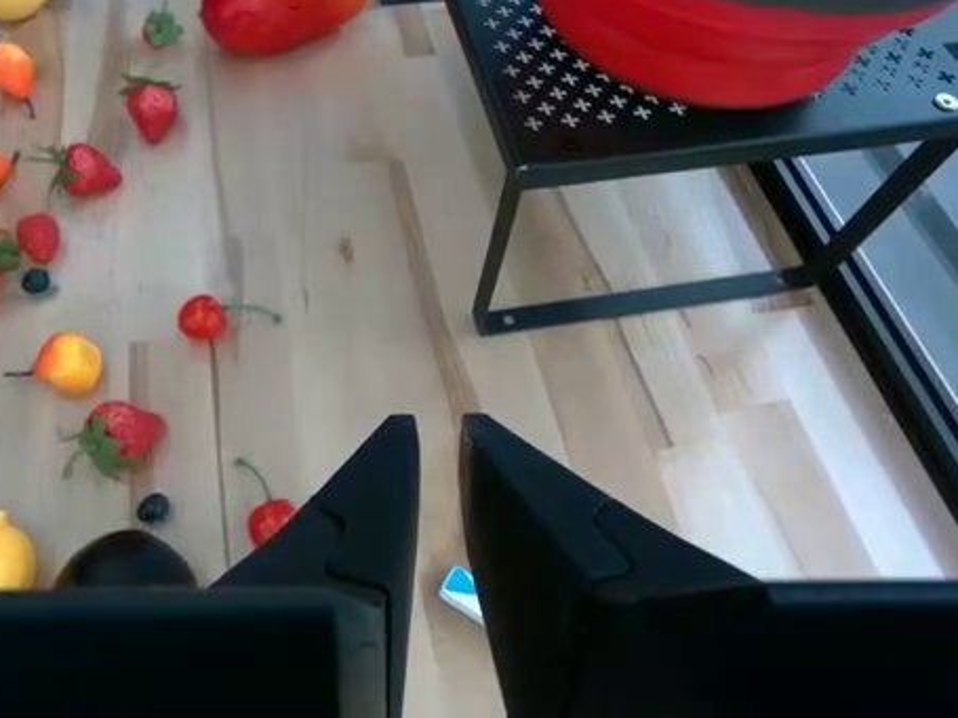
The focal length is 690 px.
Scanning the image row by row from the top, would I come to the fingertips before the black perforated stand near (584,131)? no
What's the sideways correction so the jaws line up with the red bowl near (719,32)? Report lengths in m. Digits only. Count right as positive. 0.101
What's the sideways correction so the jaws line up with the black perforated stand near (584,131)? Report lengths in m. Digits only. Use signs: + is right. 0.070
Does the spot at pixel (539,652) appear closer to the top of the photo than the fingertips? no
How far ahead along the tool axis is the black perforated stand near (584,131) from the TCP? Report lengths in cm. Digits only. 19.1
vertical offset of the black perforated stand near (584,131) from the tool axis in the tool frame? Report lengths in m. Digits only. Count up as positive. 0.037
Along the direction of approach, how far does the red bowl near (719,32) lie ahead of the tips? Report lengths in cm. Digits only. 15.2
